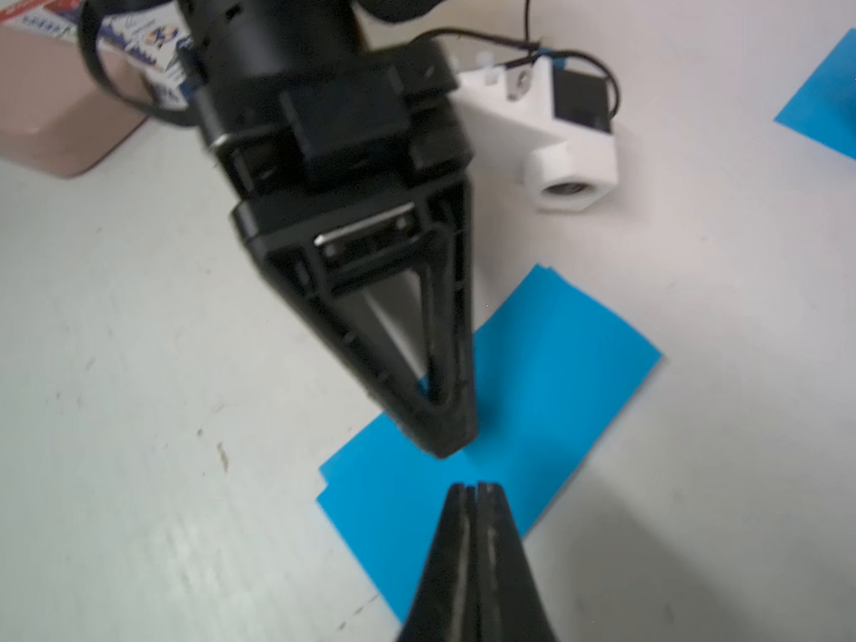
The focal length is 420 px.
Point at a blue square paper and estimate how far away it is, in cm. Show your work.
Pixel: (552, 376)
Endpoints: (358, 560), (620, 318)
Apparent span = sqrt((620 - 358)^2 + (560 - 318)^2) = 357 px
Actual span: about 12.5 cm
Distance = focal length * actual span / apparent span = 420 * 12.5 / 357 = 14.7 cm
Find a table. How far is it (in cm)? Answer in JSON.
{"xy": [770, 348], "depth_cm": 16.6}
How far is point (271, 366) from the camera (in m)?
0.167
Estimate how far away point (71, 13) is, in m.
0.281
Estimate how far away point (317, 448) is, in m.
0.150
